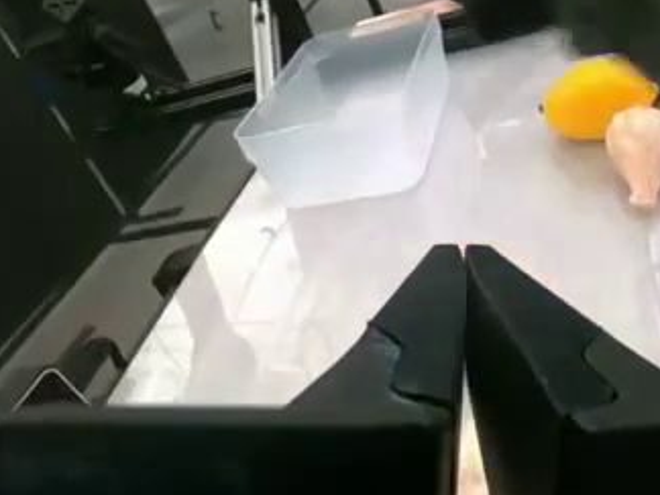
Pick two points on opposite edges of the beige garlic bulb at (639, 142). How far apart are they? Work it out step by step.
Physical span ≈ 4.5 cm
Endpoints: (627, 182), (651, 108)
Span in the image = √((651 − 627)² + (182 − 108)²) = 78 px
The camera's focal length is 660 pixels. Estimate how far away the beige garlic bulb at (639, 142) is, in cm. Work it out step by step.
Distance = focal length × physical span ÷ span in the image = 660 × 4.5 ÷ 78 = 38.1 cm
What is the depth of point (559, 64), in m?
0.538
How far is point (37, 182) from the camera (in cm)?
224.1
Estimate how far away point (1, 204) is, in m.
2.110
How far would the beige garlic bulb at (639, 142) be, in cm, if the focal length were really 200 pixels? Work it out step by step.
Distance = focal length × physical span ÷ span in the image = 200 × 4.5 ÷ 78 = 11.5 cm
